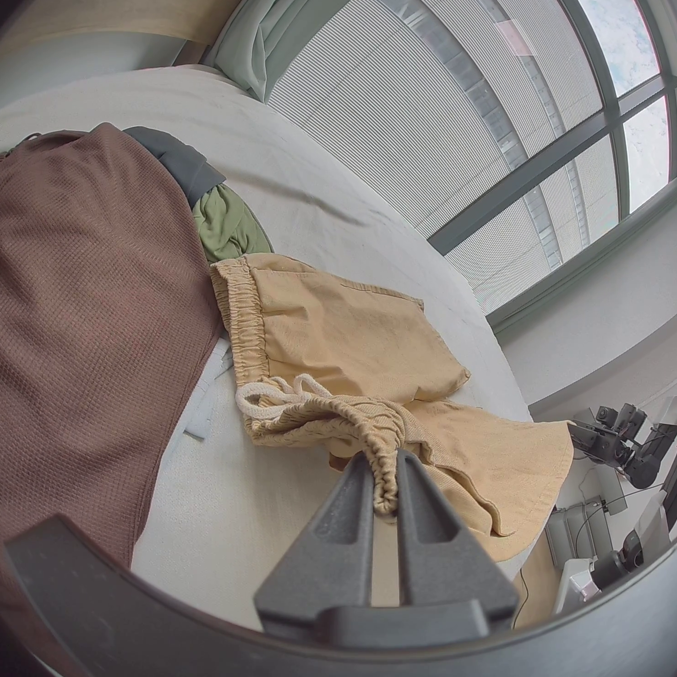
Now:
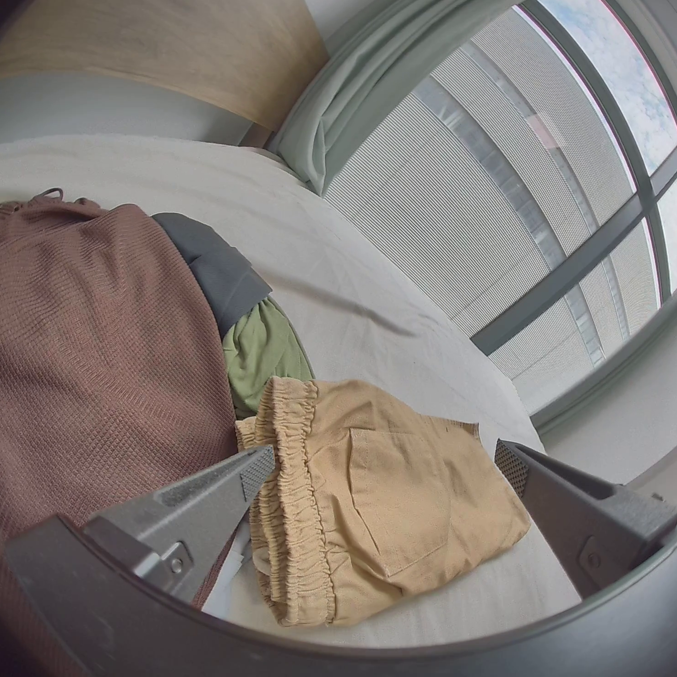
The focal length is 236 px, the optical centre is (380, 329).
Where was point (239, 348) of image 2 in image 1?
[206, 215]
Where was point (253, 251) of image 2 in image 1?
[205, 153]
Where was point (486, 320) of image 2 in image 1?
[443, 221]
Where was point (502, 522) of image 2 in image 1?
[443, 373]
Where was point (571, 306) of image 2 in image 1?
[526, 210]
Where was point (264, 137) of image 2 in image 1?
[199, 52]
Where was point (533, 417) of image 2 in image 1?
[490, 314]
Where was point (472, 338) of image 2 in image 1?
[429, 239]
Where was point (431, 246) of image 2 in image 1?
[383, 146]
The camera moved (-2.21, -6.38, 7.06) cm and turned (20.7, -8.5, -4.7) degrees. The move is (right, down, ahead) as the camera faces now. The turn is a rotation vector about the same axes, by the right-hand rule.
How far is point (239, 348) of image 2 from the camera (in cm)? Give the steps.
In image 1: (206, 215)
Lens distortion: too large to triangulate
Depth by eye ≈ 17.6 cm
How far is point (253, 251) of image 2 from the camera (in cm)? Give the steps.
In image 1: (205, 153)
Lens distortion: too large to triangulate
Depth by eye ≈ 31.6 cm
